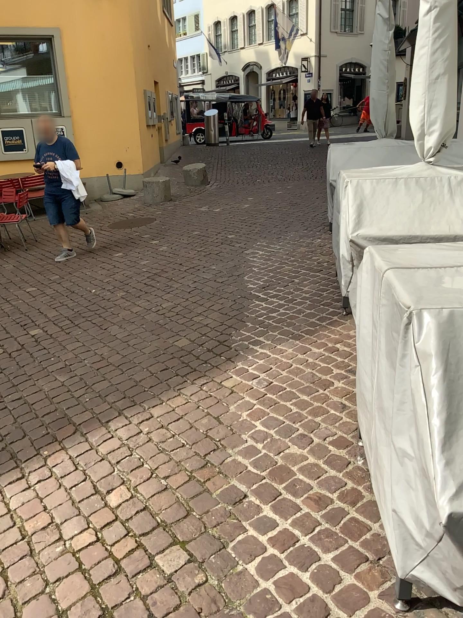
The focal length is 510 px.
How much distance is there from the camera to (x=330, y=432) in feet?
7.79

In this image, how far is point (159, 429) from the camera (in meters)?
2.57

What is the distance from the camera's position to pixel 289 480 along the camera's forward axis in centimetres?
210

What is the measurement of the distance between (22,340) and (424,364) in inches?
137

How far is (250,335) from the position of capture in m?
3.51

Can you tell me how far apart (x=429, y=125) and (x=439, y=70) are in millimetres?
348

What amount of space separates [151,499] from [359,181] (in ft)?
7.98

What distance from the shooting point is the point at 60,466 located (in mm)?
2381

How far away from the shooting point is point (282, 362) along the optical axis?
3.09 meters

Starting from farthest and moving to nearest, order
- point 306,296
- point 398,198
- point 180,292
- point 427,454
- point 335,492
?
point 180,292, point 306,296, point 398,198, point 335,492, point 427,454

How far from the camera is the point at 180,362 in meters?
3.27

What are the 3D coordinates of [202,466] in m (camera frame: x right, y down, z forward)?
(-0.12, 0.72, 2.26)

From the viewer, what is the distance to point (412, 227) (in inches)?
128

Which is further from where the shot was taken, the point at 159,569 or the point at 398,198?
the point at 398,198

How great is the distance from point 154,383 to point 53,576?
4.42 feet

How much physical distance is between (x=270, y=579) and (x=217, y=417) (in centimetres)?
103

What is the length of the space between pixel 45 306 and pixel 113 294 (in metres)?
0.62

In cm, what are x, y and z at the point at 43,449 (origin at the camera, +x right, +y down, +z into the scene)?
(-92, 73, 254)

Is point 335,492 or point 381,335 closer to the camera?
point 381,335

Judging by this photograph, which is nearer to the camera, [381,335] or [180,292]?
[381,335]

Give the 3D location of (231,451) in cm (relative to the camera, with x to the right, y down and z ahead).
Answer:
(0, 68, 234)

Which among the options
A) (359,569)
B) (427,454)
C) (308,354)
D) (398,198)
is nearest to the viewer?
(427,454)

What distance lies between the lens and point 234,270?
4.95 meters
